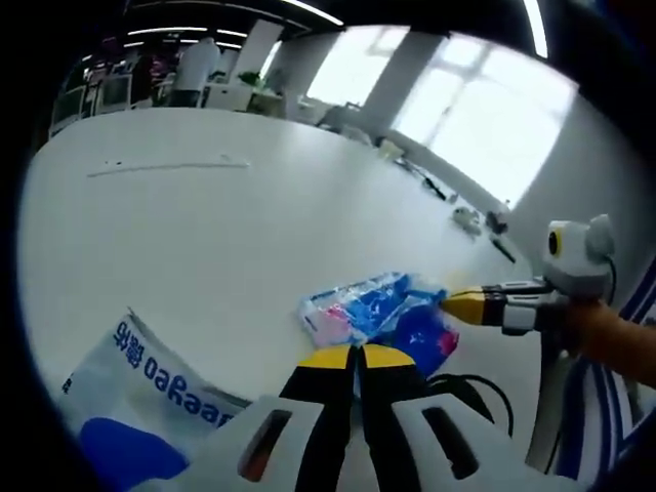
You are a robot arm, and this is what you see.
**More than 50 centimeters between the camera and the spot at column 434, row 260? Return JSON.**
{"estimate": false}

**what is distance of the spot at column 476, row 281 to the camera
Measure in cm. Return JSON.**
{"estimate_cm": 36.3}

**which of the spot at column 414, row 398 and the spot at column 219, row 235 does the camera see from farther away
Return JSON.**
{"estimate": "spot at column 219, row 235"}

